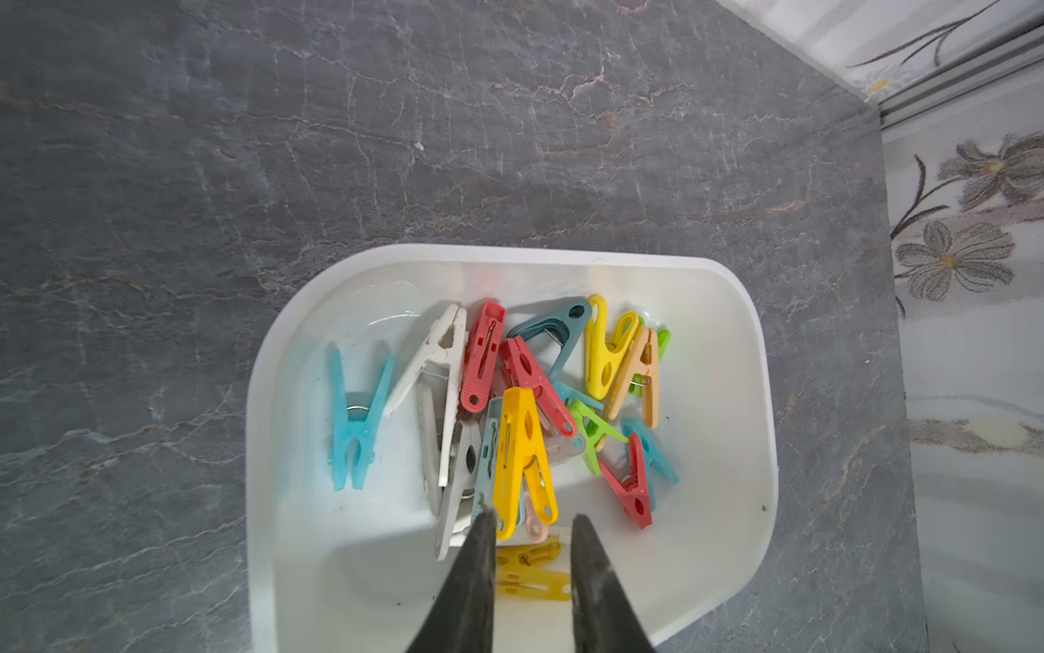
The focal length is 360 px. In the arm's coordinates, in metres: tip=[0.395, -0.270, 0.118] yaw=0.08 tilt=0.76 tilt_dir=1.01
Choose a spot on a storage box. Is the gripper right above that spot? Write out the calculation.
Storage box: at (565, 259)
Where the gripper would land: (443, 461)
Offset right in the image ≈ 0.037 m
Offset up in the image ≈ 0.081 m
Image right, in the arm's axes = (cos(yaw), sin(yaw)) = (cos(0.08), sin(0.08)) = (0.997, 0.080)
Image up, in the arm's axes = (-sin(yaw), cos(yaw)) = (-0.080, 0.997)
Move = offset right · image right + offset up · image up = 0.037 · (0.997, 0.080) + 0.081 · (-0.080, 0.997) = (0.030, 0.084) m
Target = tip + move = (0.395, -0.270) + (0.030, 0.084) = (0.425, -0.186) m
Distance to move = √(0.030² + 0.084²) = 0.089 m
Lined up (within 0.02 m)? 0.089 ≥ 0.02, so no
